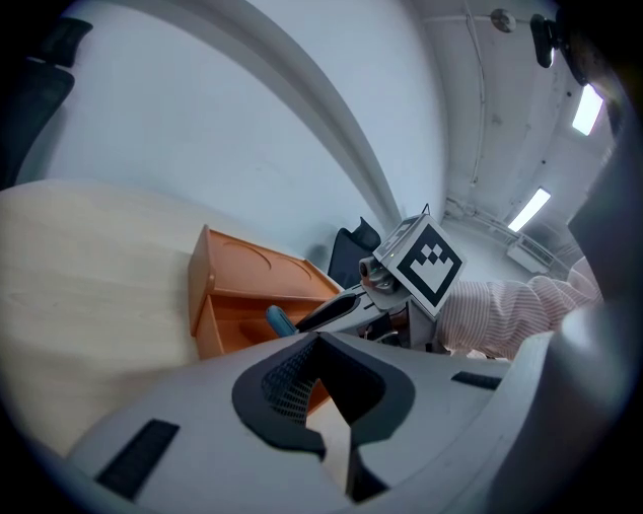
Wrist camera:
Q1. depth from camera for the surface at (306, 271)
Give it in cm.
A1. ~34.2 centimeters

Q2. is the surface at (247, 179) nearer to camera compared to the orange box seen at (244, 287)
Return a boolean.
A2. false

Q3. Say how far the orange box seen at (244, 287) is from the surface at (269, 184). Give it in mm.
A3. ~663 millimeters

